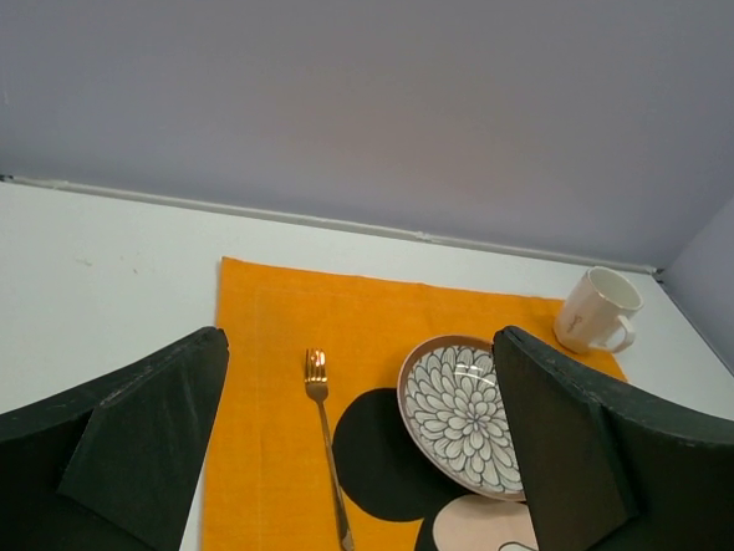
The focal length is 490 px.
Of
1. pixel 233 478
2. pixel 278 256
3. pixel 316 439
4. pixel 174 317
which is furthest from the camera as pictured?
pixel 278 256

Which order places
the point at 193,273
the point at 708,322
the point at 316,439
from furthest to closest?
the point at 708,322, the point at 193,273, the point at 316,439

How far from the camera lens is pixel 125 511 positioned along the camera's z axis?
0.092 metres

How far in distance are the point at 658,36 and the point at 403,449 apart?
2.088 ft

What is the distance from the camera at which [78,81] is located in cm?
59.4

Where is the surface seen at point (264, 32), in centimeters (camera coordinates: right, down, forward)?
(-12.2, -28.9, 58.4)

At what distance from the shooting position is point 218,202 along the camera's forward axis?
2.414 feet

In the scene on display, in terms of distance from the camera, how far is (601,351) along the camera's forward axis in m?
0.713

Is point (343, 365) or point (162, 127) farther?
point (162, 127)

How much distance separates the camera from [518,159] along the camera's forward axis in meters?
0.757

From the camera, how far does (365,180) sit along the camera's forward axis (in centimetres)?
74.7

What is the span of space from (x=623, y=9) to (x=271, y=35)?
0.450 m

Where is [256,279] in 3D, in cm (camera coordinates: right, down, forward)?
(-14.0, 0.5, 62.4)

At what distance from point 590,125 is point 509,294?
0.933 feet

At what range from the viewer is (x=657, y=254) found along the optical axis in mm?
955

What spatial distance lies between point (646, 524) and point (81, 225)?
68.2 centimetres

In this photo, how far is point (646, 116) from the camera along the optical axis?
732 millimetres

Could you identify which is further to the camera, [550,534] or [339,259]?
[339,259]

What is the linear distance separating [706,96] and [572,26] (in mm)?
270

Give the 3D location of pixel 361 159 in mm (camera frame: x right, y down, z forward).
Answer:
(-8, -170, 721)

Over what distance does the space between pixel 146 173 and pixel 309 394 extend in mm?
406

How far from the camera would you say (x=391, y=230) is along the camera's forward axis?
2.630ft

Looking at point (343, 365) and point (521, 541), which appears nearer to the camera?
point (521, 541)
